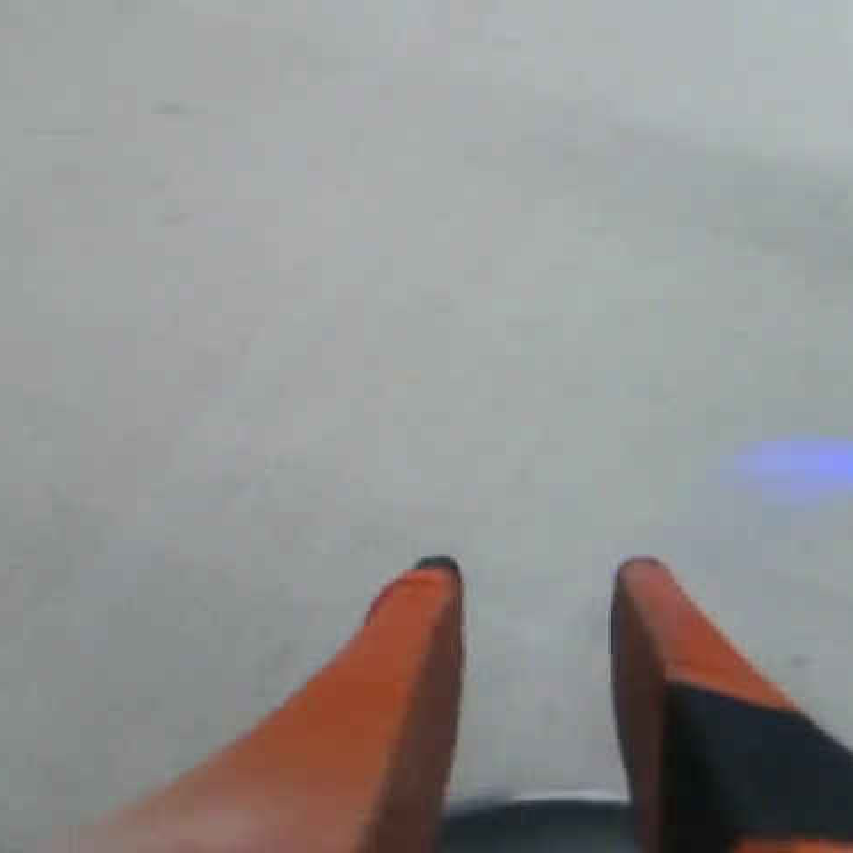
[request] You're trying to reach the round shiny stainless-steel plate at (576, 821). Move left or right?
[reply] That's right.
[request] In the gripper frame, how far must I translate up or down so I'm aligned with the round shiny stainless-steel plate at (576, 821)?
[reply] About 0.125 m down.
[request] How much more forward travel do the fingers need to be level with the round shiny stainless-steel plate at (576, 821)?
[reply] It's 0.084 m.
